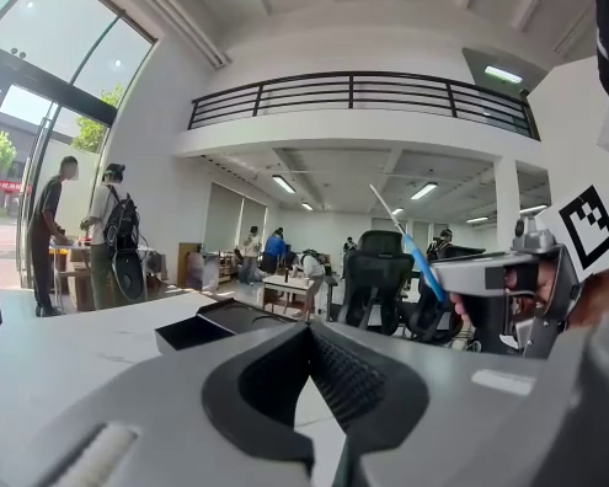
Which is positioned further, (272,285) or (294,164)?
(294,164)

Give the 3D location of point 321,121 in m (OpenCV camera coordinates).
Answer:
(0.225, -1.646, 2.198)

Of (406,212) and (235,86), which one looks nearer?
(235,86)

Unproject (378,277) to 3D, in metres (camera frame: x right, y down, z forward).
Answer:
(0.518, 0.242, 1.246)

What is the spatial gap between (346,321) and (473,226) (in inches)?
236.61

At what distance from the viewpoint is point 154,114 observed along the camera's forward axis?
2.302 m

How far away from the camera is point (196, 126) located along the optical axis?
302.4 cm

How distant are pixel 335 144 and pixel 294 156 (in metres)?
1.213

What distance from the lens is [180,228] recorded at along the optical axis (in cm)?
342.6

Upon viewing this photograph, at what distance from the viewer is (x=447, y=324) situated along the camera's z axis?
1191 mm

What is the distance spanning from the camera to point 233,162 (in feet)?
12.777

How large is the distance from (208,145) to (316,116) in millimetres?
1837

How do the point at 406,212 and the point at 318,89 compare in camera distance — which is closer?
the point at 318,89

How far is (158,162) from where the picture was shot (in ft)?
8.737

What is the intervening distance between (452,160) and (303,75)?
293.5cm

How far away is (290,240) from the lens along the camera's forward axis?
571.3 centimetres

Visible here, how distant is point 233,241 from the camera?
5287 mm
